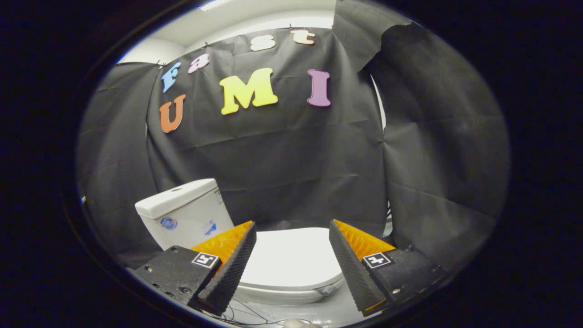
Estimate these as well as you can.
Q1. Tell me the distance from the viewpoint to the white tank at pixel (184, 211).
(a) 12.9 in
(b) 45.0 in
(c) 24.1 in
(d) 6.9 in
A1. (a)

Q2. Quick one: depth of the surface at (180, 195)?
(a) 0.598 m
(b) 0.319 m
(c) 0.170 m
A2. (b)

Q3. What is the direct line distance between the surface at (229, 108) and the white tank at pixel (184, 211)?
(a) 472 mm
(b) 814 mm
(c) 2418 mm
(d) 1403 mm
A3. (b)

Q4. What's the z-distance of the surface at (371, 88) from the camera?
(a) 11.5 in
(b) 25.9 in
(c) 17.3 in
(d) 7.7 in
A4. (b)

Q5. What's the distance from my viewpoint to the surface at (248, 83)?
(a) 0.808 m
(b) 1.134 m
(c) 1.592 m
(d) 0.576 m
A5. (a)

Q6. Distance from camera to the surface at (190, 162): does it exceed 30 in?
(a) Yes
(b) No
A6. (a)

